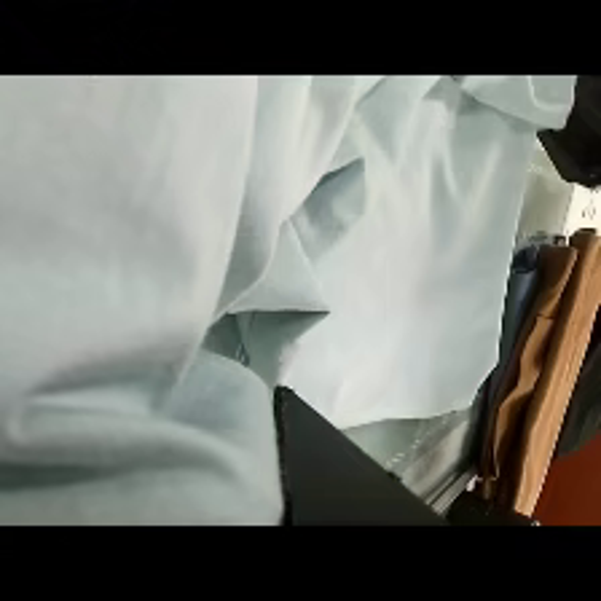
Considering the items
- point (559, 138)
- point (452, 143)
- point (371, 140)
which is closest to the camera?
point (371, 140)

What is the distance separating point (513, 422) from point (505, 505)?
0.09 metres

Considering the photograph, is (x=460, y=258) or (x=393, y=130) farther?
(x=460, y=258)

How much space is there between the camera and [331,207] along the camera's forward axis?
0.954 feet

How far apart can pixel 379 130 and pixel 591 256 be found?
1.196ft

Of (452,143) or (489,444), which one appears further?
(489,444)

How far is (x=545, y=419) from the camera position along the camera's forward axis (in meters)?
0.64

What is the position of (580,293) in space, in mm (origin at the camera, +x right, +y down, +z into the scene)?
(277, -16, 593)

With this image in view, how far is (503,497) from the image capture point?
66.6cm

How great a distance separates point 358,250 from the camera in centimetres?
32.7

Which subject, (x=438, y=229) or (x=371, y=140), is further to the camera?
(x=438, y=229)

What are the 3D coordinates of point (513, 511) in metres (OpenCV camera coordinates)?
(0.234, 0.201, 0.646)

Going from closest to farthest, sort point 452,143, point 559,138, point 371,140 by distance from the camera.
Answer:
point 371,140 < point 452,143 < point 559,138

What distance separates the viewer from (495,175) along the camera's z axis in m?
0.43

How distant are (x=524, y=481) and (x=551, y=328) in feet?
0.54

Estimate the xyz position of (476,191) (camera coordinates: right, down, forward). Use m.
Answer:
(0.128, -0.078, 0.420)

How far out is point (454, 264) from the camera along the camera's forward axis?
1.399 feet

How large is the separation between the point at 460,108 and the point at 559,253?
266mm

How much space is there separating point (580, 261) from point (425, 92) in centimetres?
33.0

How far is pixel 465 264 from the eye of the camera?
435 millimetres

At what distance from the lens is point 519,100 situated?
407mm

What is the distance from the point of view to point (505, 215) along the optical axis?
0.45 m

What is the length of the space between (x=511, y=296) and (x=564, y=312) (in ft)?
0.19
